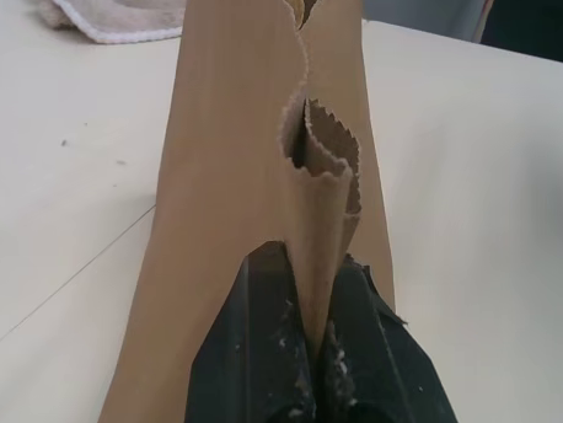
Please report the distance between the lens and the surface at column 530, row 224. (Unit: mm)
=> 317 mm.
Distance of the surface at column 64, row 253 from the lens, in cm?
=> 24.2 cm.
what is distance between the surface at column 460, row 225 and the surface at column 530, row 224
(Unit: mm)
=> 49 mm.
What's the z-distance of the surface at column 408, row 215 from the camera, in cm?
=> 30.6 cm.
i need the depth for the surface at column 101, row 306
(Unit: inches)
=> 8.7 in.
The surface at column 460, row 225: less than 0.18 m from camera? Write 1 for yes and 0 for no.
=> 0
